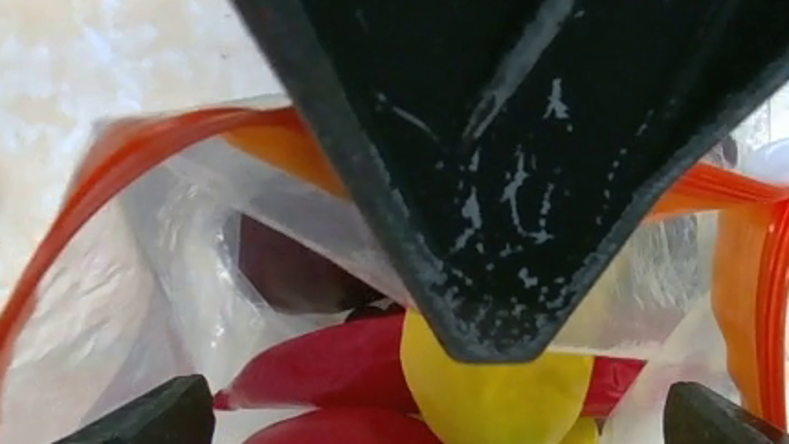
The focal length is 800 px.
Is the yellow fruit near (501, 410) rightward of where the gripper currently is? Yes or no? Yes
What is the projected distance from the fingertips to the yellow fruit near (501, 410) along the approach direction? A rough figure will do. 1 centimeter
